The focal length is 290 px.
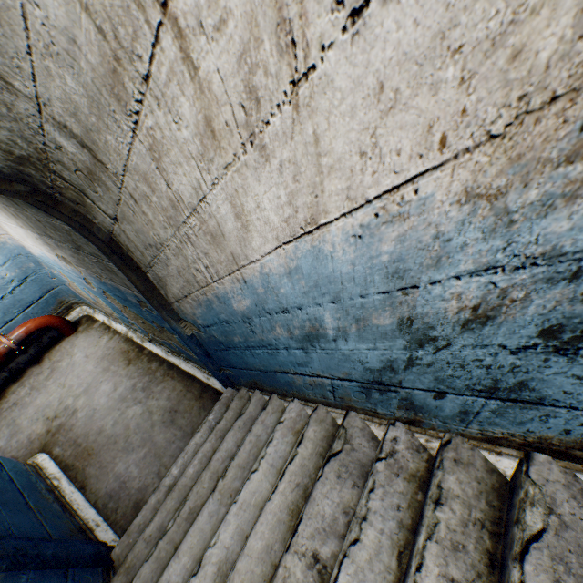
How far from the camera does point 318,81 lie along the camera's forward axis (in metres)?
0.54

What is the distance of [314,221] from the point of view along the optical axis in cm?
80

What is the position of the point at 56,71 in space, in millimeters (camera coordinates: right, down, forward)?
(-628, -589, 781)

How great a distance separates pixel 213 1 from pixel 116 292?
9.58 feet

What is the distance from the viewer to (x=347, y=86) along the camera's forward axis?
0.52m

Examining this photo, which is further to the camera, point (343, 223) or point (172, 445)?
point (172, 445)

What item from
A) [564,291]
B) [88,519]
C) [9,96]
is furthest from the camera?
[88,519]

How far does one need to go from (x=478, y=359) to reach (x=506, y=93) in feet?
2.30

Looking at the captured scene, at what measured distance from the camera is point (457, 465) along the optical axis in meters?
1.22

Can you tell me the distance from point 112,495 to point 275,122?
3.78m

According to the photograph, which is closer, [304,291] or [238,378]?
[304,291]

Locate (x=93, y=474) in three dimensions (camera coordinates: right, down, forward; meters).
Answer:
(-2.12, 1.95, 3.12)

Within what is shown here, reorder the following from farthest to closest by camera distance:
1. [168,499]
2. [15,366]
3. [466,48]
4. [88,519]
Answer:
[15,366], [88,519], [168,499], [466,48]

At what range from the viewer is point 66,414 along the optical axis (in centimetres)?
368

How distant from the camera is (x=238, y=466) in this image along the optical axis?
2.20 meters

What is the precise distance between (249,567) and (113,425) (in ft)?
8.76

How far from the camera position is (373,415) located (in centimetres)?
167

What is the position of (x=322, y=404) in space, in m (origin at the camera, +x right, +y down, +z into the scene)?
(0.21, 0.78, 2.03)

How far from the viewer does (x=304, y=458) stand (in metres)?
1.83

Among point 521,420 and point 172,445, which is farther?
point 172,445

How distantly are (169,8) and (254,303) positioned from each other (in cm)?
103

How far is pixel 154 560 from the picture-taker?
2072 millimetres

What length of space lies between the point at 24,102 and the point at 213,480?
2.55 metres
